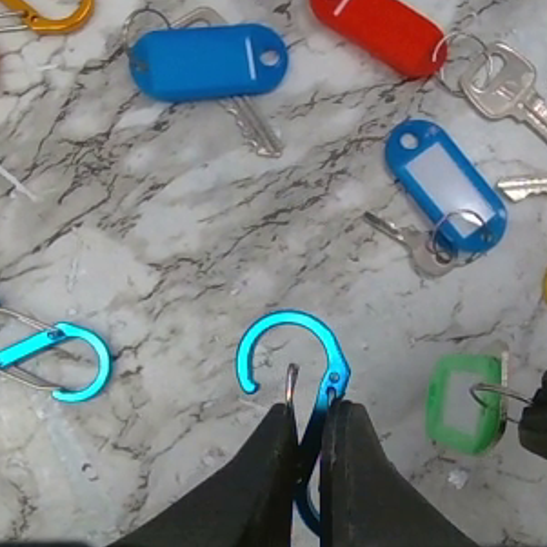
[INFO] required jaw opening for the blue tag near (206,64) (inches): 1
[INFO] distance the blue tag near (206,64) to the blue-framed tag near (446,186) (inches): 3
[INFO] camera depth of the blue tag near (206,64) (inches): 9
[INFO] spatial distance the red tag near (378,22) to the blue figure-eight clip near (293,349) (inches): 4
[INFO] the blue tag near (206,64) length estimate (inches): 2
